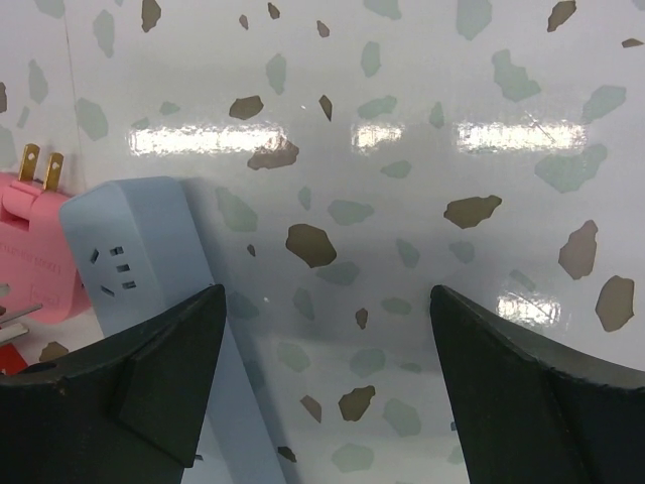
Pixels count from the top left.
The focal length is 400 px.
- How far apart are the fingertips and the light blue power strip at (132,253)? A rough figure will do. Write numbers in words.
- seven centimetres
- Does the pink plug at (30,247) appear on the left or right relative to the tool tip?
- left
